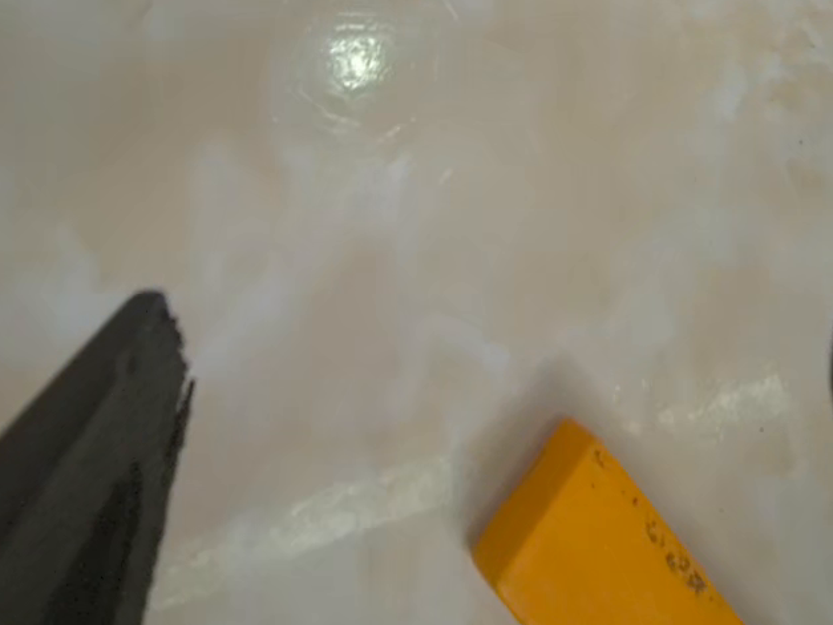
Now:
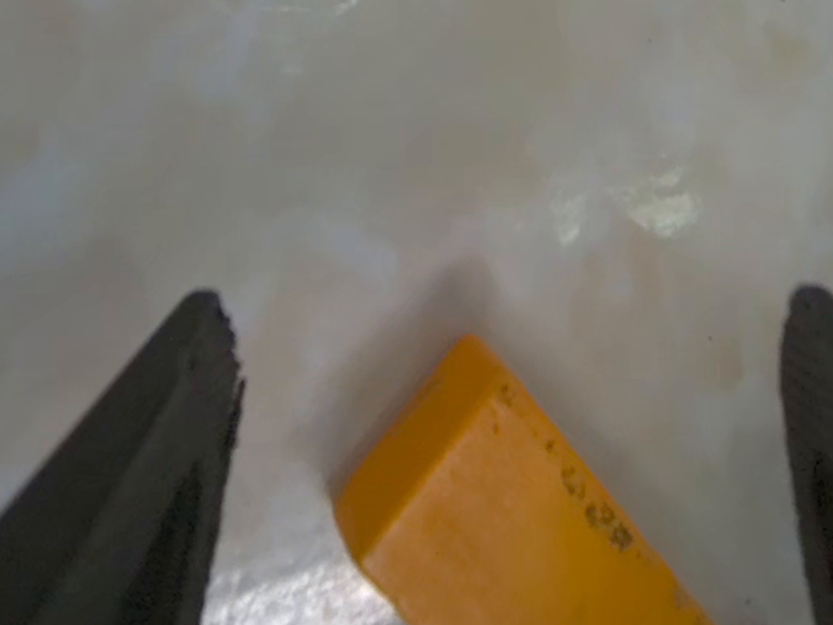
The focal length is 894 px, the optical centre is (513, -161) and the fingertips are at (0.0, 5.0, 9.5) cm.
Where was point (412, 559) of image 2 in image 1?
[535, 588]
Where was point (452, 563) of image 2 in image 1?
[565, 592]
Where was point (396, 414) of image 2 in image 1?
[517, 478]
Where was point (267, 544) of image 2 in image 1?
[421, 583]
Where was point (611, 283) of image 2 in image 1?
[678, 380]
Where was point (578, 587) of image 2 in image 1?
[664, 621]
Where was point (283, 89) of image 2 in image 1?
[423, 225]
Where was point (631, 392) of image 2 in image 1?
[701, 473]
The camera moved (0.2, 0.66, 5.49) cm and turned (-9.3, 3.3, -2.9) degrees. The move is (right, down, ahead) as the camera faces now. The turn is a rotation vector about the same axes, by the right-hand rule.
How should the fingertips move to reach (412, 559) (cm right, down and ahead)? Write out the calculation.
Match in image 1: (535, 588)
Lens distortion: small
Corrected for the turn = (535, 588) rotated by (9.3, -3.3, 2.9) degrees = (453, 369)
Parallax in y = 369 - 559 = -190 px
Pixels from centre = 369 - (-161) = 530 px
Depth = (focal length * move down - pixels from centre * move ahead) / parallax = (894 * 0.66 - 530 * 5.49) / (-190) = (590.04 - 2909.7) / (-190) = -2319.66 / (-190) = 12.2 cm
Right of the camera ~ -1.4 cm
Down from the camera ~ 9.2 cm
Offset = (right, down, depth) - fingertips = (-1.4, 9.2, 12.2) - (0.0, 5.0, 9.5) = (-1.4, 4.2, 2.7) cm
Between the fingers? no
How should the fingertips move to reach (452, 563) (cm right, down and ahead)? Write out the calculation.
Match in image 1: (565, 592)
Lens distortion: small
Corrected for the turn = (565, 592) rotated by (9.3, -3.3, 2.9) degrees = (480, 372)
Parallax in y = 372 - 563 = -191 px
Pixels from centre = 372 - (-161) = 533 px
Depth = (focal length * move down - pixels from centre * move ahead) / parallax = (894 * 0.66 - 533 * 5.49) / (-191) = (590.04 - 2926.17) / (-191) = -2336.13 / (-191) = 12.2 cm
Right of the camera ~ -0.8 cm
Down from the camera ~ 9.2 cm
Offset = (right, down, depth) - fingertips = (-0.8, 9.2, 12.2) - (0.0, 5.0, 9.5) = (-0.8, 4.2, 2.7) cm
Between the fingers? no
